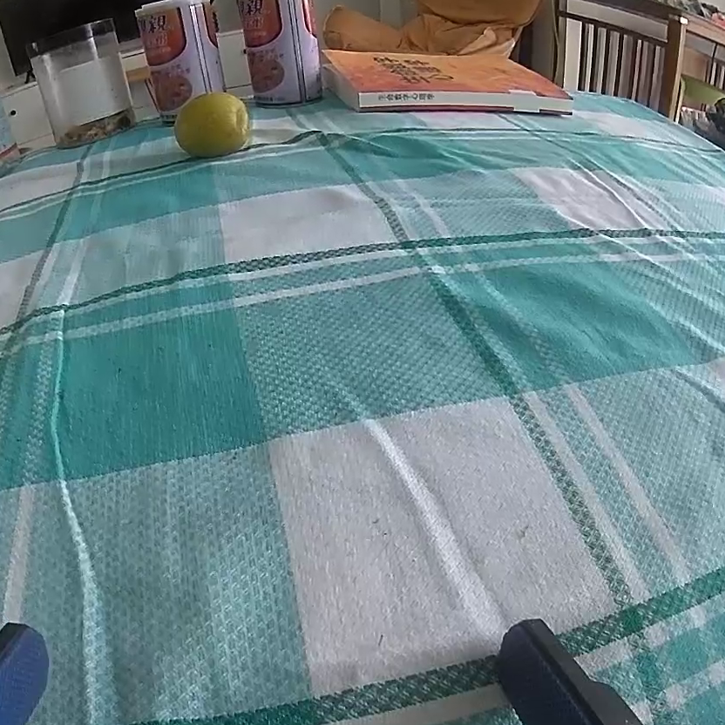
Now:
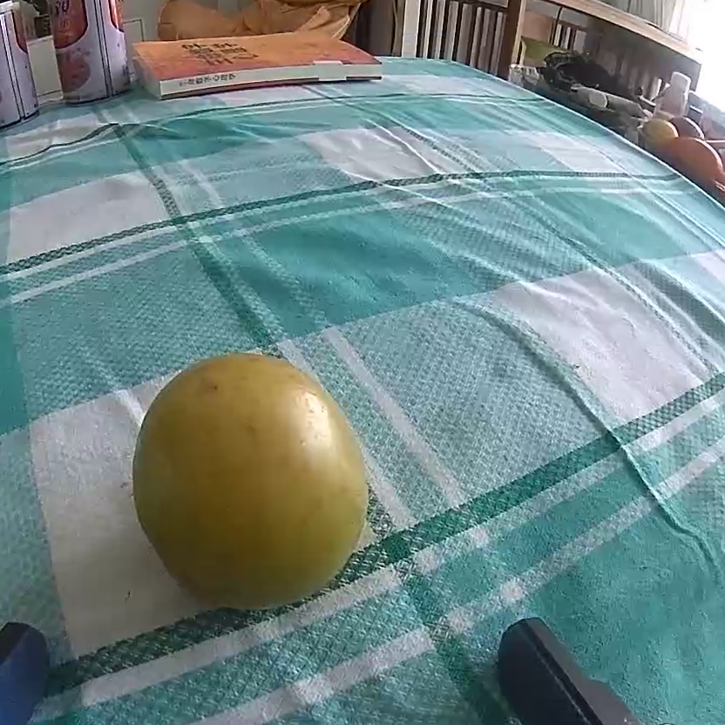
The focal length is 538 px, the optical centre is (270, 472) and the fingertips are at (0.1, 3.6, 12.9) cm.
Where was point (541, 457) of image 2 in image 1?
out of view
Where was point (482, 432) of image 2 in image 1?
[704, 512]
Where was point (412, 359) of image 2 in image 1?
[645, 427]
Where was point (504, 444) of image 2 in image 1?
[722, 527]
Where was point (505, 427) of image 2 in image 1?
[723, 509]
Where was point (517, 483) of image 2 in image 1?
out of view
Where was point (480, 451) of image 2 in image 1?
[703, 532]
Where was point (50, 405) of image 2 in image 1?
[292, 425]
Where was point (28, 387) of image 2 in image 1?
[263, 401]
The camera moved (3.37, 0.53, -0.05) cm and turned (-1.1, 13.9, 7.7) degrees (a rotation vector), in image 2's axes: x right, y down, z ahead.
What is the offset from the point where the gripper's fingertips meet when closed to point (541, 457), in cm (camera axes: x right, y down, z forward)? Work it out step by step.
In image 1: out of view, so can't triangulate
Depth by eye ≈ 14.0 cm
Right of the camera ≈ 7.8 cm
Down from the camera ≈ -0.4 cm
From the fingertips = (right, down, depth) − fingertips = (7.8, -0.4, 14.0) − (0.1, 3.6, 12.9) = (7.7, -4.0, 1.1) cm
Between the fingers? no
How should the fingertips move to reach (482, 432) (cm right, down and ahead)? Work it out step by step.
In image 1: (704, 512)
Lens distortion: too large to triangulate
Depth by eye ≈ 14.4 cm
Right of the camera ≈ 6.0 cm
Down from the camera ≈ -1.1 cm
From the fingertips = (right, down, depth) − fingertips = (6.0, -1.1, 14.4) − (0.1, 3.6, 12.9) = (5.9, -4.7, 1.5) cm
Between the fingers? no
